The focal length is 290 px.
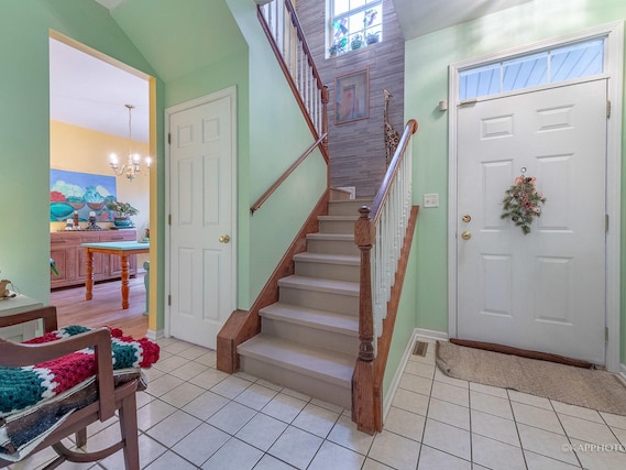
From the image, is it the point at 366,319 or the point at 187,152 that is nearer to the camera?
the point at 366,319

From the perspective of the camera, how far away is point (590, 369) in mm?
2151

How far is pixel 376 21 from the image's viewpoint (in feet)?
14.4

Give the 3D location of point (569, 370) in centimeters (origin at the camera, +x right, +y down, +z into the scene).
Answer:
(180, 95, 213)

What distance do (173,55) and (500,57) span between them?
8.86 ft

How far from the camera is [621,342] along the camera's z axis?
2.11m

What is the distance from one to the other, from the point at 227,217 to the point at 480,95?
2.36 m

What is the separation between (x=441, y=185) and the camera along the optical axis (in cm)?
263

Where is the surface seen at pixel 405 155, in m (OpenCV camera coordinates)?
(0.77, -0.66, 2.47)

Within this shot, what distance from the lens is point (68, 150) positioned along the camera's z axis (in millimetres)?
4892

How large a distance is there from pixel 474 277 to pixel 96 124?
6239 millimetres

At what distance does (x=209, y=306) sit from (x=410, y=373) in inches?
65.5

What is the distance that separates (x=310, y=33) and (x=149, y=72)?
3316mm

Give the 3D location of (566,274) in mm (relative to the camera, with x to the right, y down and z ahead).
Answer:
(1890, 298, 2267)

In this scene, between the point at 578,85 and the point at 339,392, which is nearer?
the point at 339,392

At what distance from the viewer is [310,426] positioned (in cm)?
156

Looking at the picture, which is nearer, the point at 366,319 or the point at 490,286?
the point at 366,319

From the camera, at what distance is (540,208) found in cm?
231

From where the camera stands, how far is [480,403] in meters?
1.78

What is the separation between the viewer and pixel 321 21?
4751mm

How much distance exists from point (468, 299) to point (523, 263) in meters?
0.50
